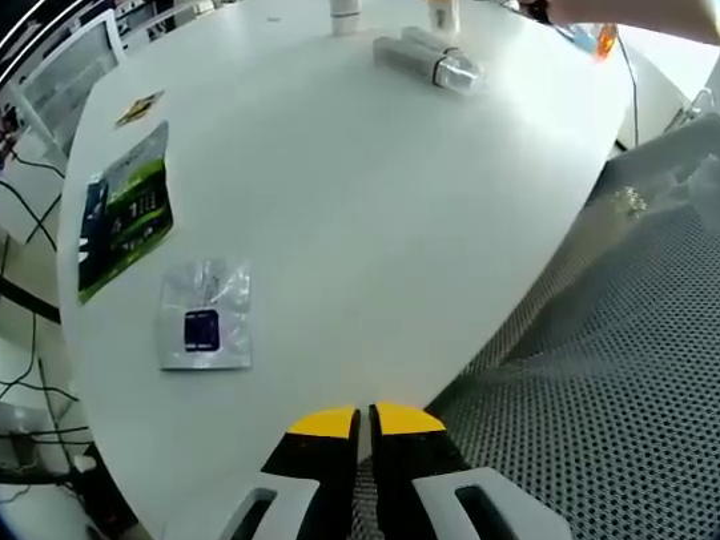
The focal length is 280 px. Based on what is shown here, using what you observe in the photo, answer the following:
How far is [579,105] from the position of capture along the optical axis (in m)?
0.242

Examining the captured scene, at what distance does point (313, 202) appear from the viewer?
6.51 inches

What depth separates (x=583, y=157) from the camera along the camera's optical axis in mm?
194

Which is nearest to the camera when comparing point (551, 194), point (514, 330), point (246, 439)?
point (246, 439)

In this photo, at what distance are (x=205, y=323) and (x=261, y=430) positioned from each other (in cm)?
6.3

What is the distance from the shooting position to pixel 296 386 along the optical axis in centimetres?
12.4

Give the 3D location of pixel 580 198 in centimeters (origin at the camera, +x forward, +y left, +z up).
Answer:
(17.1, -17.7, 5.9)

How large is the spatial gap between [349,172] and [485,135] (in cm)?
11.9

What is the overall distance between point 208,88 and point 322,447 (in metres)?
0.357

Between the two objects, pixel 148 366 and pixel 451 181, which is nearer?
pixel 148 366

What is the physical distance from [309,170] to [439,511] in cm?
18.5

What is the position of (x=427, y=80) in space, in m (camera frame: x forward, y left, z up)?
(0.228, -0.065, 0.188)

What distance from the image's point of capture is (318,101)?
212mm

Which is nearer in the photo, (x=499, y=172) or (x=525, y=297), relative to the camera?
(x=525, y=297)

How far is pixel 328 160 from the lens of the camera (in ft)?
0.591

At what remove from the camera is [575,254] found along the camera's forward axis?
15.2 cm

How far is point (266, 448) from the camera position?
0.365 ft
